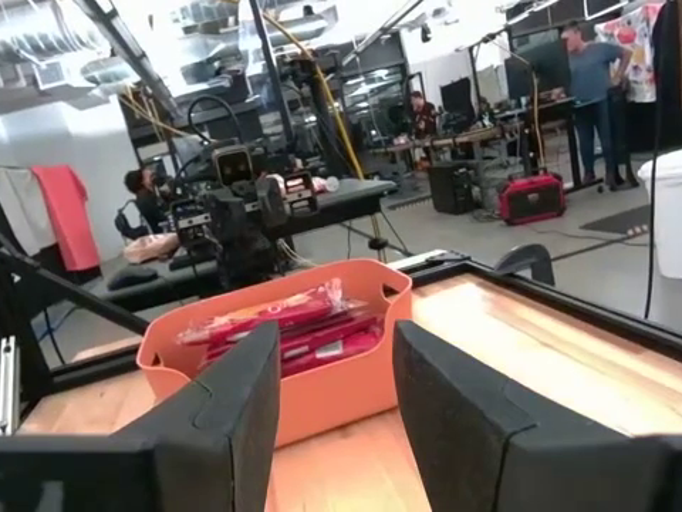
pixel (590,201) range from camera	429.7 cm
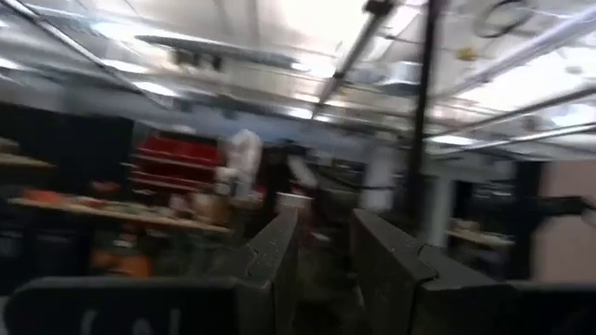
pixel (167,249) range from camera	317.5 cm
